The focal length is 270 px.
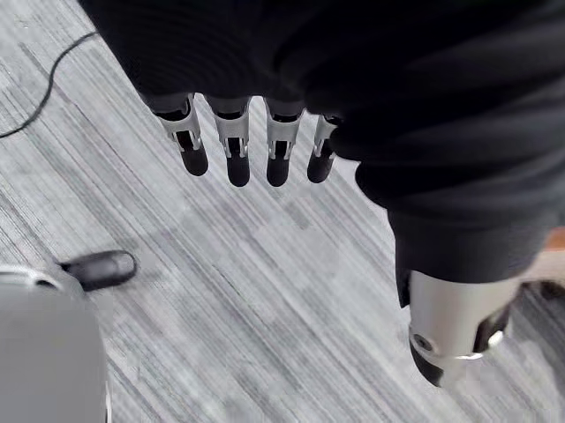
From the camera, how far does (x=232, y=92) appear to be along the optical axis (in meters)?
0.088

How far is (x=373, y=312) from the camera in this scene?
0.596m

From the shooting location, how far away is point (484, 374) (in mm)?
622

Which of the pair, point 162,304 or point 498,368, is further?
point 498,368

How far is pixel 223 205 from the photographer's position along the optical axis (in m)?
0.571

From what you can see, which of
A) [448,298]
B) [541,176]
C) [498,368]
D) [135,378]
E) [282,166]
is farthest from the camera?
[498,368]

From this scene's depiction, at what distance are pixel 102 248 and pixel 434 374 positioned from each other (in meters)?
0.591

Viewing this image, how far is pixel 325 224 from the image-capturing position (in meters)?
0.608

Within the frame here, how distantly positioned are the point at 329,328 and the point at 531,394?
535 millimetres

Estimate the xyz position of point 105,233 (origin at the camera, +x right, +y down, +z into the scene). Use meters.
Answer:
(-0.359, 0.026, 0.523)

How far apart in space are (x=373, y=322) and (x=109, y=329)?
0.527m

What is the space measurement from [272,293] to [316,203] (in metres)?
0.221

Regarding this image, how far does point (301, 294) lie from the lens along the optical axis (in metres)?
0.571

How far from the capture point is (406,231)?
0.069 meters

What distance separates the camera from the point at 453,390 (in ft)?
1.979

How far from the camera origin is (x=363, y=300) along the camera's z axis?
1.954ft

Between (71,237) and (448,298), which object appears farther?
(71,237)

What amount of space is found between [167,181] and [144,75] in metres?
0.521

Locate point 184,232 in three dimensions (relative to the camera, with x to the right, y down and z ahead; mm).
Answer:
(-215, 25, 548)

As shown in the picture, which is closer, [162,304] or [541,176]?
[541,176]

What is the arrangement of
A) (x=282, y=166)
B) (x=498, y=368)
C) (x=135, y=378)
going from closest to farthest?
(x=282, y=166), (x=135, y=378), (x=498, y=368)

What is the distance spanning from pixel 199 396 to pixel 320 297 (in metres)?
0.296

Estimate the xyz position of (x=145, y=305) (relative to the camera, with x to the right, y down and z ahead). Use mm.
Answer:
(-278, 164, 515)
